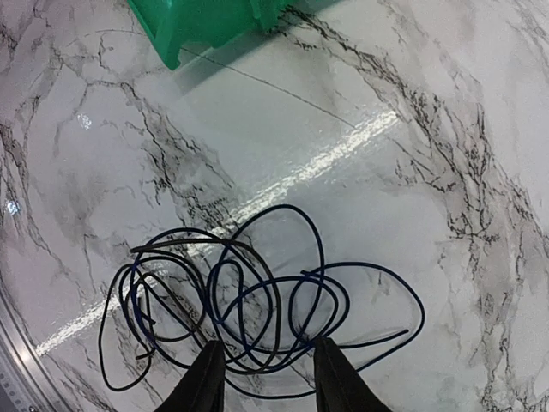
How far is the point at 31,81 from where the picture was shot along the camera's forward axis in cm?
17.1

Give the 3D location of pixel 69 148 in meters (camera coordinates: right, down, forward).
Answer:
(-0.132, -0.036, 0.165)

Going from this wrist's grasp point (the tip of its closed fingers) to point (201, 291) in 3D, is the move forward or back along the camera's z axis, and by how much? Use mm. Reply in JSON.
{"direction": "forward", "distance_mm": 59}

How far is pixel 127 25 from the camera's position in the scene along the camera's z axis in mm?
159

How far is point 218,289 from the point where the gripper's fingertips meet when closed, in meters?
0.07

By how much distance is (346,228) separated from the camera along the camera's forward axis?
0.474 feet

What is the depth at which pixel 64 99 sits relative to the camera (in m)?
0.17

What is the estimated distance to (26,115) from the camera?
171 mm

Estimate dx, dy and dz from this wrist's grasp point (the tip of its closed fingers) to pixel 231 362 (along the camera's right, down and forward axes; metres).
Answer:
(-0.022, 0.039, 0.059)

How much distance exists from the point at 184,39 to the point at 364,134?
9.8 cm

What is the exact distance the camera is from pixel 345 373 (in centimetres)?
6.9

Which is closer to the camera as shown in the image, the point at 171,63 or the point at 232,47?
the point at 171,63

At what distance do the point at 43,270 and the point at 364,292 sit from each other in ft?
0.71

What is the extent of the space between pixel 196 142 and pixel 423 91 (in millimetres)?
127

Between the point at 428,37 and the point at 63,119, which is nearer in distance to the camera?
the point at 428,37

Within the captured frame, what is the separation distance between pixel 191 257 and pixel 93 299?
81mm

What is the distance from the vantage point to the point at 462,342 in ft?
0.45

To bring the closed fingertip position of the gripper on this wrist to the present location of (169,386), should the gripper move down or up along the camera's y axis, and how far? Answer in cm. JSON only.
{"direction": "down", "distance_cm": 6.6}

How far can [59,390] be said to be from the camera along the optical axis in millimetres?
173

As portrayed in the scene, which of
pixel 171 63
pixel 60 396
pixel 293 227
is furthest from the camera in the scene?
pixel 60 396

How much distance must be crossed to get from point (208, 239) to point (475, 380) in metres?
0.19

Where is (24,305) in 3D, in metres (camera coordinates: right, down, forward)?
(-0.198, 0.082, 0.174)

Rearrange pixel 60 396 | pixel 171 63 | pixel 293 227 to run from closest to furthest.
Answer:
pixel 171 63 < pixel 293 227 < pixel 60 396

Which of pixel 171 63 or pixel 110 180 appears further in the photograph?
pixel 110 180

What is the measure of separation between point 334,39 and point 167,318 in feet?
0.60

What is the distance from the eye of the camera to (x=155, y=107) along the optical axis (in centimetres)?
15.6

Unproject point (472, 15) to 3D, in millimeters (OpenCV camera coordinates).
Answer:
(132, -121, 132)
